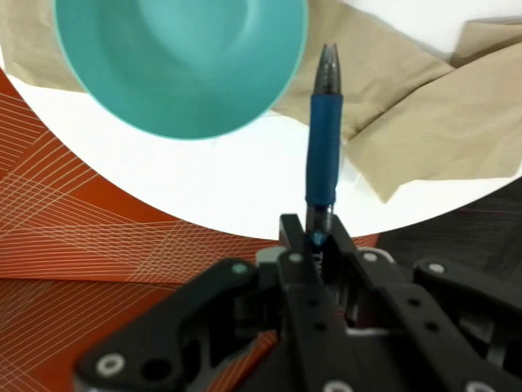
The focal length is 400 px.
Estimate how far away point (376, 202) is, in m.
0.452
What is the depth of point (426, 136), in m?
0.381
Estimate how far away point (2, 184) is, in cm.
78.4
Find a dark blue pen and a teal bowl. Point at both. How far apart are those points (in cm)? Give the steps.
Dark blue pen: pixel (328, 98), depth ≈ 13.6 cm
Teal bowl: pixel (185, 63), depth ≈ 34.4 cm
Difference in the image plane ≈ 11.1 cm
Depth difference = 34.4 − 13.6 = 20.8 cm
Total distance = √(difference in the image plane² + depth difference²) = √(11.1² + 20.8²) = 23.6 cm
